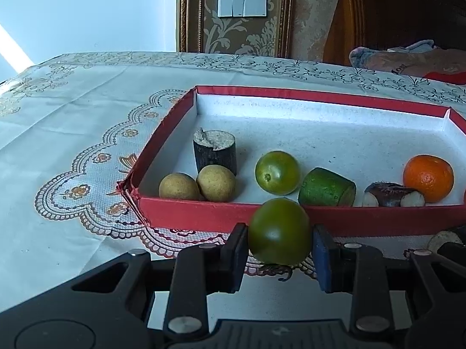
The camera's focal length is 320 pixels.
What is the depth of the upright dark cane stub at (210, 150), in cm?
25.1
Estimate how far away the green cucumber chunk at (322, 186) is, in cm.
22.1
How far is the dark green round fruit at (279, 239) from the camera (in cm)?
15.3
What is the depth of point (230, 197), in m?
0.224
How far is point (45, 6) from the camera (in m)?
0.617
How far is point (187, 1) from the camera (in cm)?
80.2
